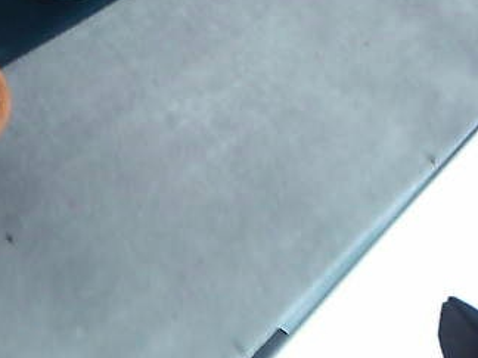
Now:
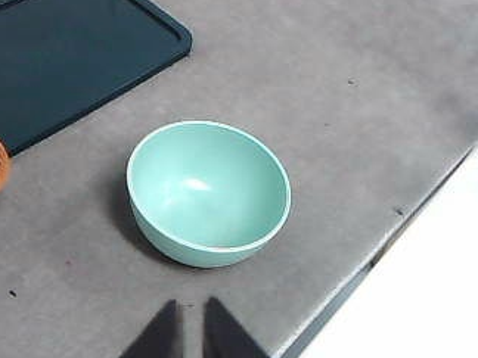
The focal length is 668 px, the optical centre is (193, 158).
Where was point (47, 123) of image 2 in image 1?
[50, 21]
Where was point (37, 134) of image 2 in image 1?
[38, 37]
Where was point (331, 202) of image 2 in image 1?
[361, 143]
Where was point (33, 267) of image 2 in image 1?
[32, 208]
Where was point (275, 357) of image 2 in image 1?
[284, 323]
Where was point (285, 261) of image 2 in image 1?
[305, 213]
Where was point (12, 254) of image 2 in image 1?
[8, 190]
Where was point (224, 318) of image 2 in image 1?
on the gripper
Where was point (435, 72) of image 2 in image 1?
out of view
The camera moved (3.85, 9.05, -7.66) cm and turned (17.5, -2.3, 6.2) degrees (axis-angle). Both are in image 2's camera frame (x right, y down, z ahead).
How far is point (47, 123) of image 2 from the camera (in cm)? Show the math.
Same point in image 1: (50, 21)
Lens distortion: small
Without the rotation = (50, 21) rotated by (-17.5, 2.3, -6.2) degrees = (77, 242)
Shift in y = 242 − 123 = 119 px
Pixels from centre = 242 − 158 = 84 px
Depth = (focal length × move down − pixels from centre × move ahead) ÷ shift = (668 × 9.05 − 84 × (-7.66)) ÷ 119 = (6045.4 − (-643.44)) ÷ 119 = 6688.84 ÷ 119 = 56.2 cm
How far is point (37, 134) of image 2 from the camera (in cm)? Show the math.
Same point in image 1: (38, 37)
Lens distortion: small
Without the rotation = (38, 37) rotated by (-17.5, 2.3, -6.2) degrees = (66, 258)
Shift in y = 258 − 134 = 124 px
Pixels from centre = 258 − 158 = 100 px
Depth = (focal length × move down − pixels from centre × move ahead) ÷ shift = (668 × 9.05 − 100 × (-7.66)) ÷ 124 = (6045.4 − (-766)) ÷ 124 = 6811.4 ÷ 124 = 54.9 cm
